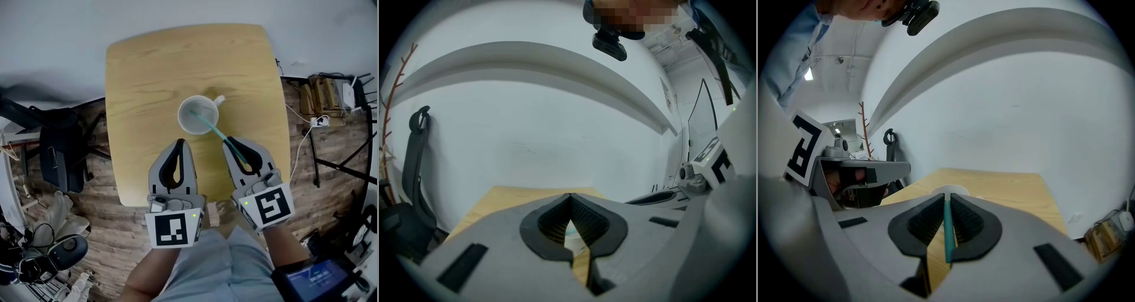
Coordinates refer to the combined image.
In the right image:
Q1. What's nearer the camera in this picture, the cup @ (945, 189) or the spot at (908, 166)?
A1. the spot at (908, 166)

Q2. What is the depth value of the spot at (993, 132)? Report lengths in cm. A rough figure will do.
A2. 42cm

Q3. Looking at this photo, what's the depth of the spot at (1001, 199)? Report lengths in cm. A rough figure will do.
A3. 27cm

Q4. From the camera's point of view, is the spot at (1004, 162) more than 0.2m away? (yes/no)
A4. yes

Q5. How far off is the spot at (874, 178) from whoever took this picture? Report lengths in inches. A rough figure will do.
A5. 4in

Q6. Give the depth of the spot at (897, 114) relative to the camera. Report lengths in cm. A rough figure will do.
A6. 91cm

